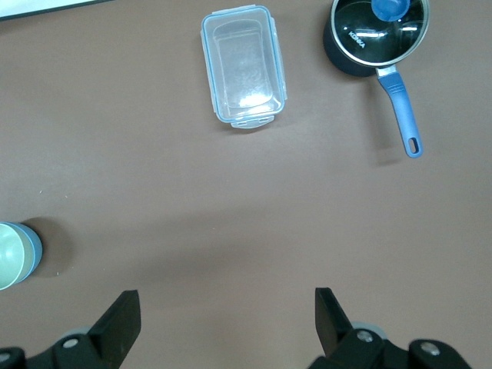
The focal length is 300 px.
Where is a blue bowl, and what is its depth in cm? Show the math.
Location: (33, 250)
Endpoints: (21, 224), (21, 281)
Span in the image = 281 - 224 = 57 px
Real span: about 11.9 cm
Distance from the camera = focal length * real span / span in the image = 300 * 11.9 / 57 = 62.6 cm
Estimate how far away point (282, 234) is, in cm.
64.8
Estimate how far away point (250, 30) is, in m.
0.573
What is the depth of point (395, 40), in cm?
53.6
